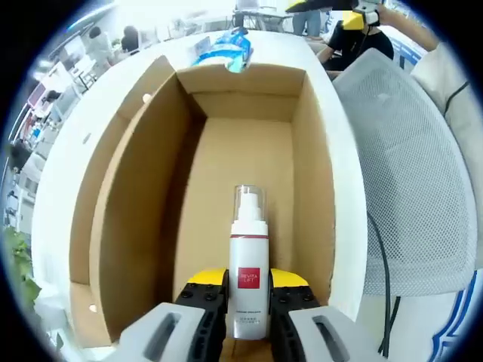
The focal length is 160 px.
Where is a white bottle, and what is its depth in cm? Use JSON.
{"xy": [247, 316], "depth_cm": 8.1}
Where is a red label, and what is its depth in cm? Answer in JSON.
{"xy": [249, 275], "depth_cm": 9.4}
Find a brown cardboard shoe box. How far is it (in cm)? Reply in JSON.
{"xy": [215, 130], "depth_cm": 20.3}
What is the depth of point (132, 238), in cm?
10.9
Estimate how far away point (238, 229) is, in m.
0.107
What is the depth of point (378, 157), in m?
0.186
